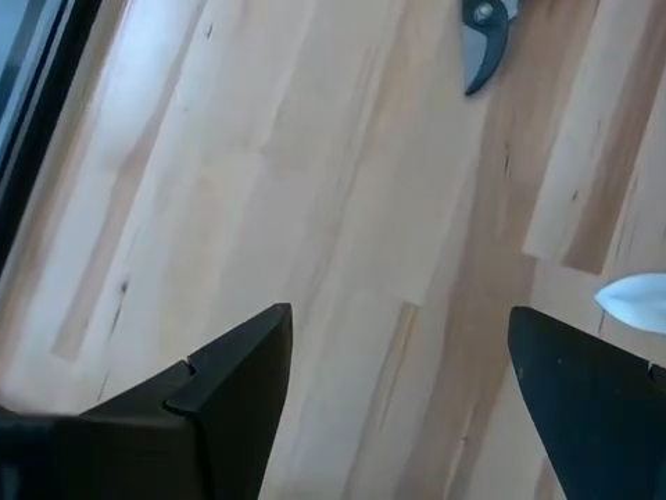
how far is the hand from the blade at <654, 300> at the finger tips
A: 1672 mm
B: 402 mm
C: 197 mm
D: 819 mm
C
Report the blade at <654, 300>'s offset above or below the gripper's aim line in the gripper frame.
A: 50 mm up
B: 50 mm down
B
